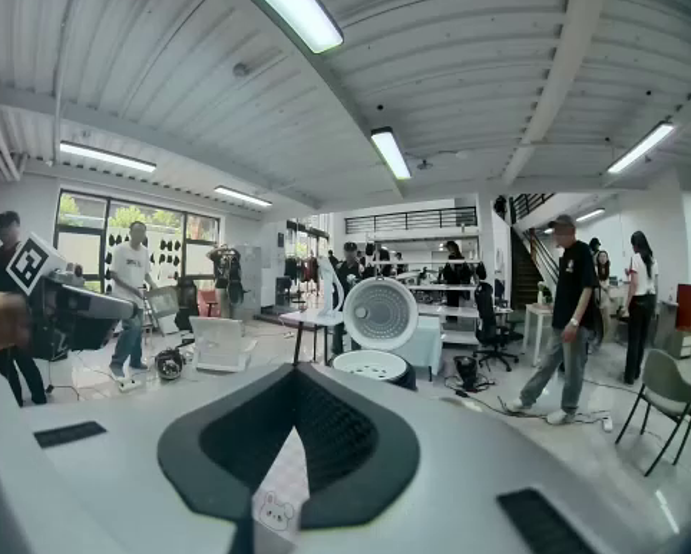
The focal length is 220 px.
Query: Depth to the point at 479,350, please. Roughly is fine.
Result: Around 304 centimetres.
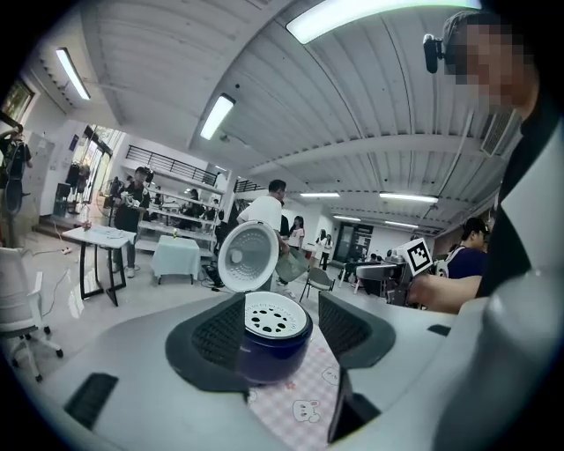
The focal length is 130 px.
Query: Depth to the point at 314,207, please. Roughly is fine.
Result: Around 467 centimetres.
